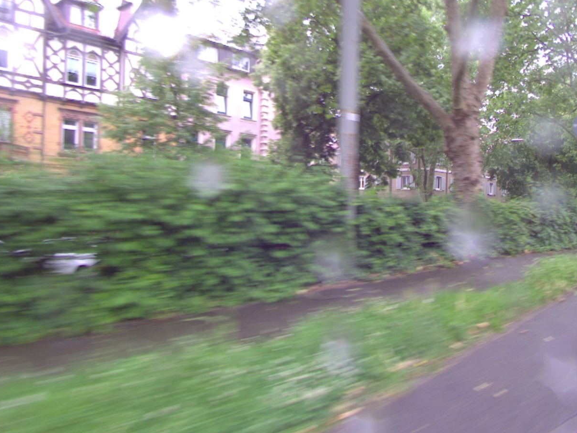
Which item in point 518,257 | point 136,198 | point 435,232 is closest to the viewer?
point 136,198

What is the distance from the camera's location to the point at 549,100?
2763 cm

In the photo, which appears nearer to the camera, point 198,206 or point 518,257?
point 198,206

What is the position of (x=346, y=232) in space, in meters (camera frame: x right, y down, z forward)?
(0.98, 0.26, 8.02)

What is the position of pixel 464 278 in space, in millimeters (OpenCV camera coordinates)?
(3154, 1069, 8317)

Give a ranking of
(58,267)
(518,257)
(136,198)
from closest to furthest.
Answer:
(136,198), (58,267), (518,257)

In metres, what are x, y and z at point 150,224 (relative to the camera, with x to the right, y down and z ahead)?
(-1.62, 0.09, 5.82)

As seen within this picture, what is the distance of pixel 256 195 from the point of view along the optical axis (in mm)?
6547

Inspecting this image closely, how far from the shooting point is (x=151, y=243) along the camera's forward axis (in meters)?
5.96

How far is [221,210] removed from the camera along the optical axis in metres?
6.43

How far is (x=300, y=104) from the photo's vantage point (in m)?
26.4

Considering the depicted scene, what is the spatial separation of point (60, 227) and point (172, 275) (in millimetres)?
1444

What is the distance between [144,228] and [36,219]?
1.10m

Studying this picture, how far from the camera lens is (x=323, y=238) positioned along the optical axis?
8165mm

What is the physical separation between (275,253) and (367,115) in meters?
18.7

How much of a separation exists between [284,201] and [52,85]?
25452 millimetres

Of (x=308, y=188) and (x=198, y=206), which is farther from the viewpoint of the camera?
(x=308, y=188)

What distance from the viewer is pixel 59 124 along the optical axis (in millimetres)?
28338

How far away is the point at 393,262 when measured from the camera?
28.7ft

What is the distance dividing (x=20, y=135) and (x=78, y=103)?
3.69 m

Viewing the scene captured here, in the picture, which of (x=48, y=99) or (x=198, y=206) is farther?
(x=48, y=99)

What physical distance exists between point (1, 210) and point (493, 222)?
33.1 ft

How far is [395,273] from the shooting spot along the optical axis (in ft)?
28.7
